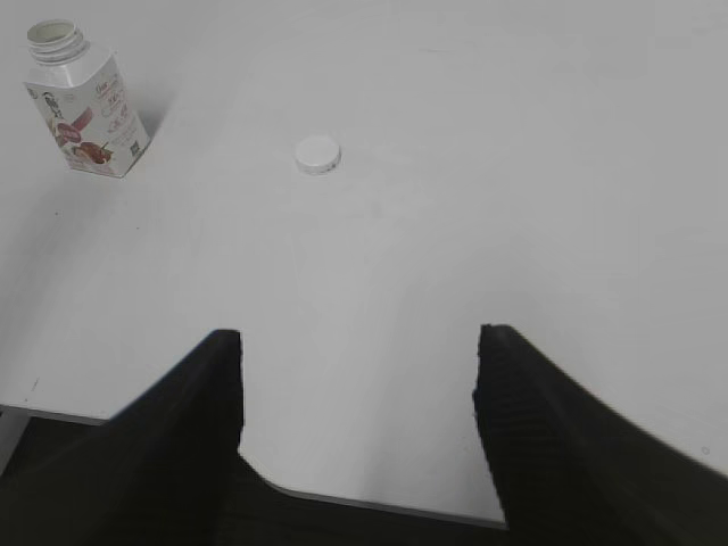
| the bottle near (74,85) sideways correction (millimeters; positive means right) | -203 |
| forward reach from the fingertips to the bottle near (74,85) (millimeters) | 332 |
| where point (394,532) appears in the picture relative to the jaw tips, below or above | below |
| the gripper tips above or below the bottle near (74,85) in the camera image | below |
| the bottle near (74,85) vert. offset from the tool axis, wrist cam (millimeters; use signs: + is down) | -14 |
